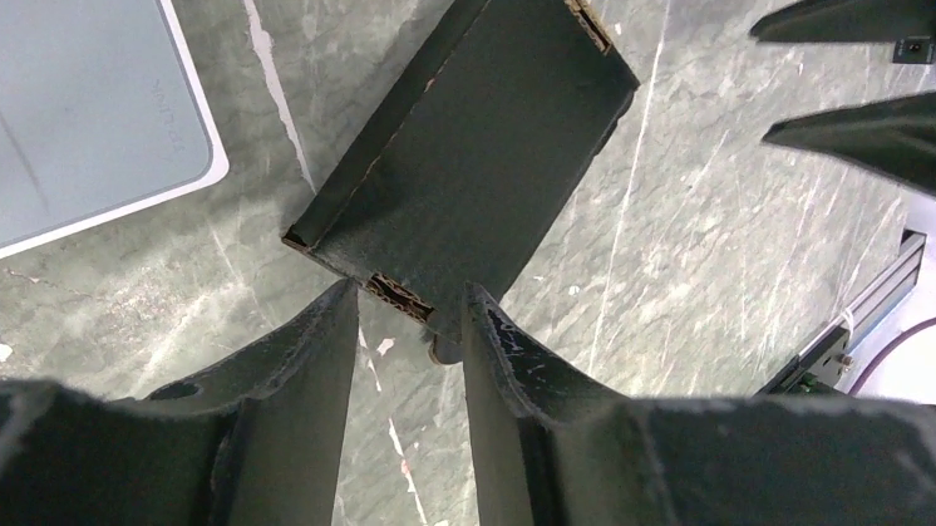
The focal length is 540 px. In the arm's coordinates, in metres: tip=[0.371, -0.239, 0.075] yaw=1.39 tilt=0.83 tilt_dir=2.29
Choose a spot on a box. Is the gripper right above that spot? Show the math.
Box: at (427, 219)
Going straight down, the gripper lands at: (357, 259)
Gap right in the picture ≈ 0.025 m
Gap up in the picture ≈ 0.011 m
Picture right, in the arm's axes = (cos(yaw), sin(yaw)) = (cos(1.39), sin(1.39)) = (0.180, 0.984)
Picture up, in the arm's axes = (-sin(yaw), cos(yaw)) = (-0.984, 0.180)
Move = gap right × picture right + gap up × picture up = 0.025 × (0.180, 0.984) + 0.011 × (-0.984, 0.180) = (-0.006, 0.027) m
Goal = tip + move = (0.371, -0.239) + (-0.006, 0.027) = (0.365, -0.212) m
Distance to move = √((-0.006)² + 0.027²) = 0.028 m
Lined up (within 0.02 m)? 0.028 ≥ 0.02, so no
